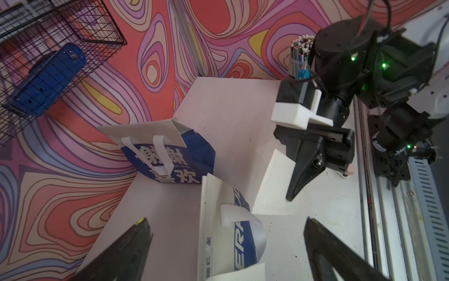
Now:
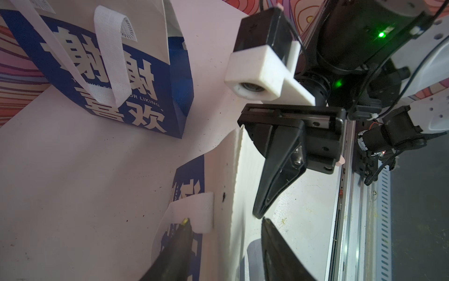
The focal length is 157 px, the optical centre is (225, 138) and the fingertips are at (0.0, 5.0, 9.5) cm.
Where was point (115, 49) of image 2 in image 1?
[162, 149]
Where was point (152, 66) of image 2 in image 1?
[180, 150]
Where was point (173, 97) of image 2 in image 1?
[198, 159]
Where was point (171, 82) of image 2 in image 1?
[192, 153]
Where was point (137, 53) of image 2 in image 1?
[172, 146]
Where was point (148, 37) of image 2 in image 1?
[174, 139]
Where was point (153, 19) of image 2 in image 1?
[173, 133]
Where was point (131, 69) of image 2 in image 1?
[171, 154]
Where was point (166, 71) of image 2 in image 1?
[186, 150]
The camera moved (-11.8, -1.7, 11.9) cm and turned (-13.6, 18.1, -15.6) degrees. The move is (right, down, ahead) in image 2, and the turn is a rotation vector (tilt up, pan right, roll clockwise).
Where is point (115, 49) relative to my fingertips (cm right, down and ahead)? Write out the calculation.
Match in image 1: (162, 149)
Lens distortion: small, but non-square pixels can throw off triangulation
Depth by eye ≈ 16.7 cm
Right of the camera ≈ -11.7 cm
Down from the camera ≈ -8.8 cm
From the fingertips = (right, down, depth) - fingertips = (-11.7, -8.8, 16.7) - (0.0, 5.0, 9.5) = (-11.7, -13.8, 7.2) cm
Would the fingertips close on that exact spot? no
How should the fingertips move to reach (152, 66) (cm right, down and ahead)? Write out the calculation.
Match in image 1: (180, 150)
Lens distortion: small
Corrected for the turn = (180, 150) rotated by (13.6, -18.1, 15.6) degrees = (121, 89)
Parallax in x = 121 - 152 = -31 px
Pixels from centre = 121 - 225 = -104 px
Depth = (focal length * move right - pixels from centre * move ahead) / parallax = (157 * (-11.8) - (-104) * 11.9) / (-31) = (-1852.6 - (-1237.6)) / (-31) = -615 / (-31) = 19.8 cm
Right of the camera ≈ -9.2 cm
Down from the camera ≈ -8.4 cm
From the fingertips = (right, down, depth) - fingertips = (-9.2, -8.4, 19.8) - (0.0, 5.0, 9.5) = (-9.2, -13.4, 10.3) cm
Would the fingertips close on that exact spot? no
